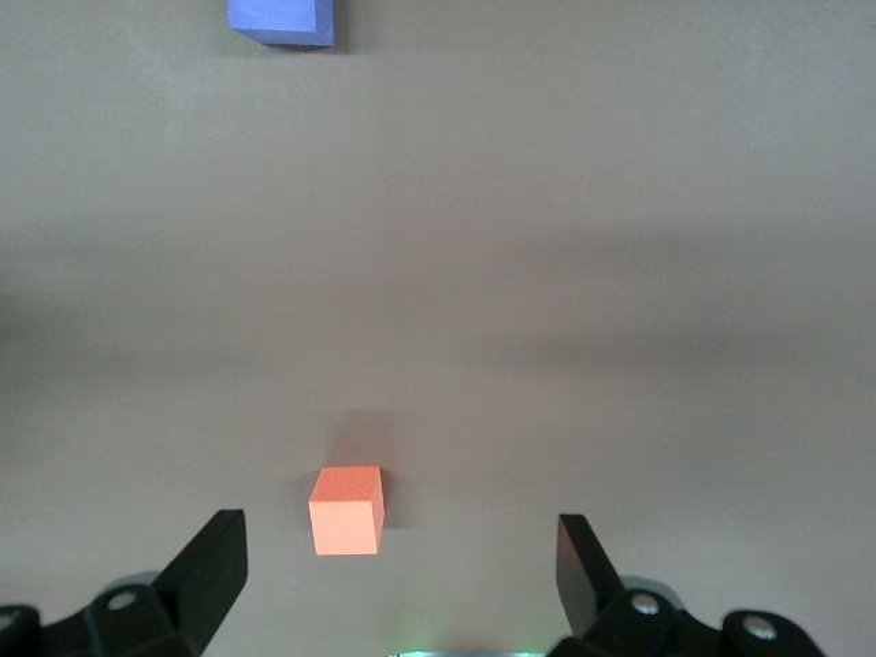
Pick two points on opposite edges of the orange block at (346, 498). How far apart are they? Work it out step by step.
True span ~ 8.4 cm
Endpoints: (346, 467), (346, 555)
Span in pixels = 555 - 467 = 88 px
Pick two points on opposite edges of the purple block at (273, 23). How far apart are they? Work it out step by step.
True span ~ 7.5 cm
Endpoints: (229, 23), (334, 23)
Span in pixels = 334 - 229 = 105 px
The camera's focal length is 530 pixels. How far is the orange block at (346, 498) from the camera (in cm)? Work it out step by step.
Distance = focal length * true span / span in pixels = 530 * 8.4 / 88 = 50.6 cm
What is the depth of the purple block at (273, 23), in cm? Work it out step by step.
Distance = focal length * true span / span in pixels = 530 * 7.5 / 105 = 37.9 cm
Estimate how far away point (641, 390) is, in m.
0.52
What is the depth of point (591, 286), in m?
0.48
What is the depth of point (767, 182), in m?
0.45
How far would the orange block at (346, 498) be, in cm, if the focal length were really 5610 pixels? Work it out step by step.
Distance = focal length * true span / span in pixels = 5610 * 8.4 / 88 = 535.5 cm
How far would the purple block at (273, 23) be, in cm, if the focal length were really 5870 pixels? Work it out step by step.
Distance = focal length * true span / span in pixels = 5870 * 7.5 / 105 = 419.3 cm
